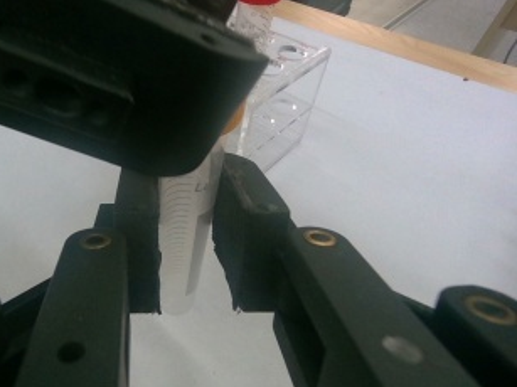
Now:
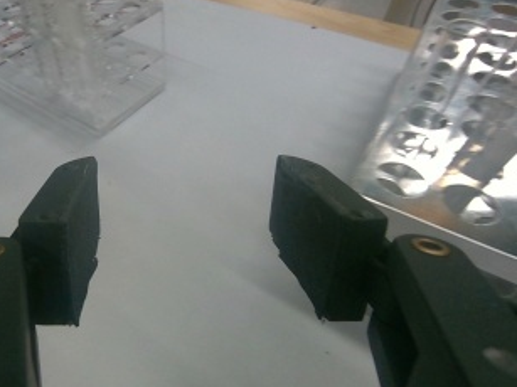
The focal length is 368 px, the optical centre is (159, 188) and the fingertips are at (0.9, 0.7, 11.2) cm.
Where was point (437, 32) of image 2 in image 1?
out of view
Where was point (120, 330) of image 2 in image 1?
out of view
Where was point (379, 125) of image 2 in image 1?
out of view
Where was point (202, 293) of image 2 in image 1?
out of view
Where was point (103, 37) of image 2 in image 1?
[269, 92]
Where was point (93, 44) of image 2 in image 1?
[259, 99]
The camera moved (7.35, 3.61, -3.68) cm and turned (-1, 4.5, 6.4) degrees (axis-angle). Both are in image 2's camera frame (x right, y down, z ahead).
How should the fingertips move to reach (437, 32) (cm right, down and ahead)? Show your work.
Same point in image 1: out of view, so can't triangulate
Depth ~ 21.9 cm
Right of the camera ~ 16.7 cm
Down from the camera ~ -9.4 cm
From the fingertips = (right, down, depth) - fingertips = (16.7, -9.4, 21.9) - (0.9, 0.7, 11.2) = (15.8, -10.1, 10.7) cm
If I closed now, would that point be between the fingertips? no
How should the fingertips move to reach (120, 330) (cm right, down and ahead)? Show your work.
Same point in image 1: out of view, so can't triangulate
Depth ~ 18.1 cm
Right of the camera = (x - centre x) * depth / focal length = (120 - 159) * 18.1 / 368 = -1.9 cm
Down from the camera = (y - centre y) * depth / focal length = (330 - 188) * 18.1 / 368 = 7.0 cm
From the fingertips = (right, down, depth) - fingertips = (-1.9, 7.0, 18.1) - (0.9, 0.7, 11.2) = (-2.8, 6.3, 6.9) cm
If I closed now, would that point be between the fingertips? no
